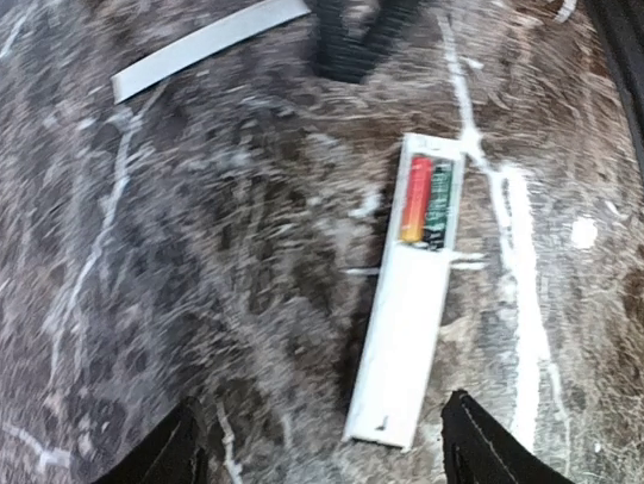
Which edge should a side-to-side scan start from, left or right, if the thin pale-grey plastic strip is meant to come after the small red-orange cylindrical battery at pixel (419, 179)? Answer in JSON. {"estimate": "right"}
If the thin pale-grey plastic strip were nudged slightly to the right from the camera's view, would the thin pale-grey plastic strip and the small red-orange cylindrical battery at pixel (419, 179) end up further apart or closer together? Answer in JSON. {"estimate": "closer together"}
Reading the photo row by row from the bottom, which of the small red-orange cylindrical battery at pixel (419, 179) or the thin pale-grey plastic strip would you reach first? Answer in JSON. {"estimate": "the small red-orange cylindrical battery"}
